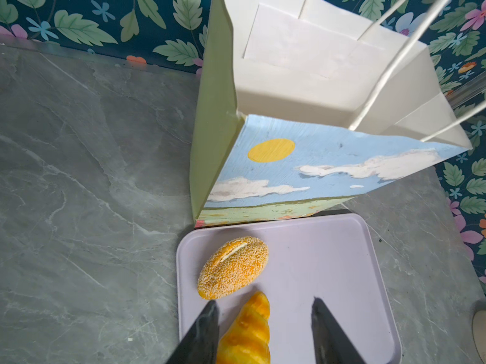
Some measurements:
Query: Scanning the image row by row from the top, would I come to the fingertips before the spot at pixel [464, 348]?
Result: Yes.
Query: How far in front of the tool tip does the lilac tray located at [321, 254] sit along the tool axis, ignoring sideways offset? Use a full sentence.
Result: To be level with the lilac tray, the gripper must still advance 24.5 centimetres.
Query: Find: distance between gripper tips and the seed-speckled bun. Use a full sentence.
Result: From the end effector fingertips to the seed-speckled bun it is 20.0 centimetres.
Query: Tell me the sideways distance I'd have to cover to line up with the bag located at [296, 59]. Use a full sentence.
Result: Seen from the wrist camera, the bag is offset from the fingertips by 3.1 centimetres to the right.
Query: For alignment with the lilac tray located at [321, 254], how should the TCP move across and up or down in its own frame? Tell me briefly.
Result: Shift 10.9 centimetres to the right and 19.4 centimetres down.
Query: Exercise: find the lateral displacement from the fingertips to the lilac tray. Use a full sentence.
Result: Measured left/right from the fingertips, the lilac tray sits 10.9 centimetres to the right.
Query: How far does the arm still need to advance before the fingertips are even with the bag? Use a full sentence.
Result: In the pointing direction, the distance still to close between the jaws and the bag is 17.0 centimetres.
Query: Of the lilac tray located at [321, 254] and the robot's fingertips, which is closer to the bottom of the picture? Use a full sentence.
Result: The robot's fingertips are nearer the bottom of the picture than the lilac tray located at [321, 254].
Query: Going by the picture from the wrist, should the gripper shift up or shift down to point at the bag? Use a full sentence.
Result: Seen from the hand camera, aiming at the bag calls for a shift up.
